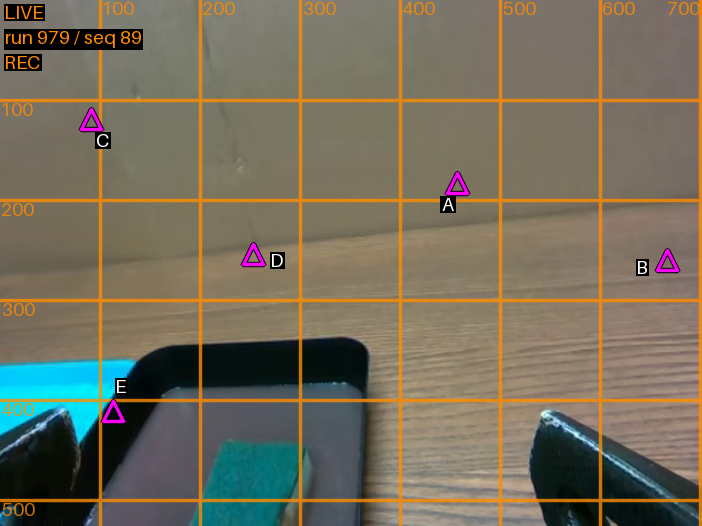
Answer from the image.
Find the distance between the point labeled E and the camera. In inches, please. 13
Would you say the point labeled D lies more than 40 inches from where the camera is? no
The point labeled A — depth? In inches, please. 24
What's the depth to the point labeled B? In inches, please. 19
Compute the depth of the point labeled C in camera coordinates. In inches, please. 22
